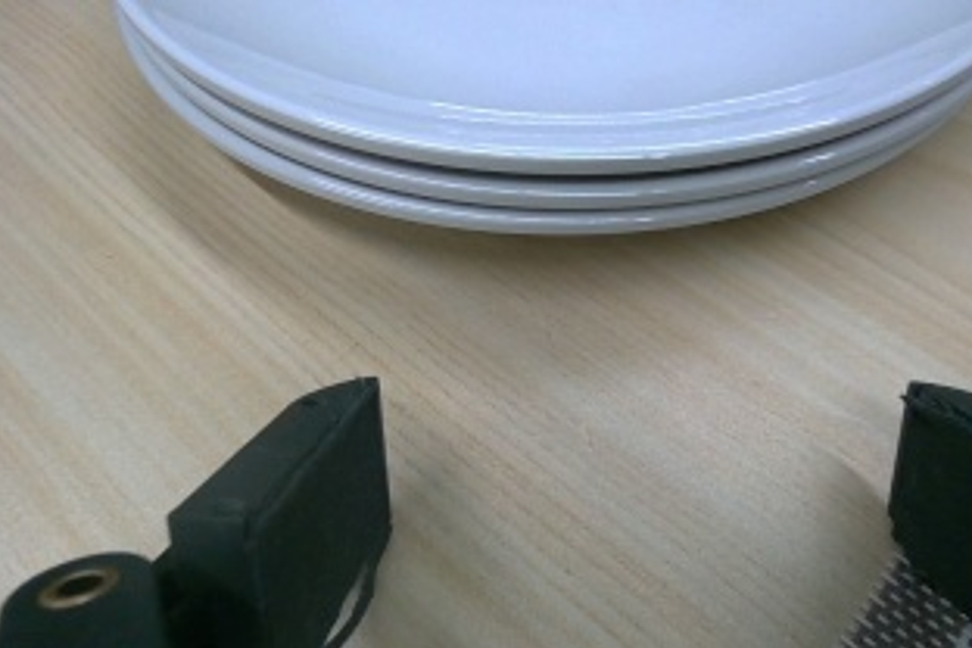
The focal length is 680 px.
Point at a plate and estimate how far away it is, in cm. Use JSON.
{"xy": [521, 85], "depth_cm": 14.6}
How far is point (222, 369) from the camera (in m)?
0.117
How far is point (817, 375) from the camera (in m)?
0.115
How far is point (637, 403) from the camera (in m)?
0.113
